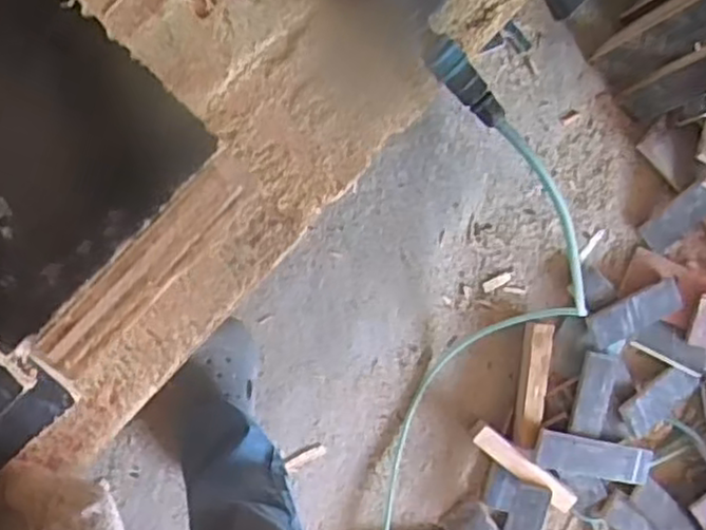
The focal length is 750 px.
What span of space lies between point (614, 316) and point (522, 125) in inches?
14.38

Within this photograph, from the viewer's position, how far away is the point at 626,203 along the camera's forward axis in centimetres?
131.5

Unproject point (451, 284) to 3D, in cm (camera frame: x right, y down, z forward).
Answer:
(16.5, 3.3, 126.9)

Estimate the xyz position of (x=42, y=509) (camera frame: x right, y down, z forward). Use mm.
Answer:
(-153, 121, 370)

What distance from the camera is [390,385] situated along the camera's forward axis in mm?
1253

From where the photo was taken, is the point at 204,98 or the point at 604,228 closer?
the point at 204,98

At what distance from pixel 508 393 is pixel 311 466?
0.357m

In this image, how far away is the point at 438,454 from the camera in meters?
1.285

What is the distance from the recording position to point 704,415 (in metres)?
1.388

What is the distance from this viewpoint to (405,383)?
125.5 centimetres

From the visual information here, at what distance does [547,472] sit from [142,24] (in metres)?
1.048

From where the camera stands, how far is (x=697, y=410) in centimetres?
139.2

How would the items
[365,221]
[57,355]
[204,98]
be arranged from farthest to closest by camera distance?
[365,221], [204,98], [57,355]

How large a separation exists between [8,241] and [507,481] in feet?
4.099

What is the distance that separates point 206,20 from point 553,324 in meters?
0.918

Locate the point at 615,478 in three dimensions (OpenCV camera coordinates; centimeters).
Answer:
(46.5, 37.8, 133.7)

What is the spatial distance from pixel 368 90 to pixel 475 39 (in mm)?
95

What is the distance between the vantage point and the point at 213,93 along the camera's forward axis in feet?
1.775

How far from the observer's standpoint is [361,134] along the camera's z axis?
1.871 ft

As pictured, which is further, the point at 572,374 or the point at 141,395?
the point at 572,374

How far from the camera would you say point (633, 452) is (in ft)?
4.374

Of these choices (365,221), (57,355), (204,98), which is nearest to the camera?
(57,355)

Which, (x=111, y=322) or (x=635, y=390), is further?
(x=635, y=390)
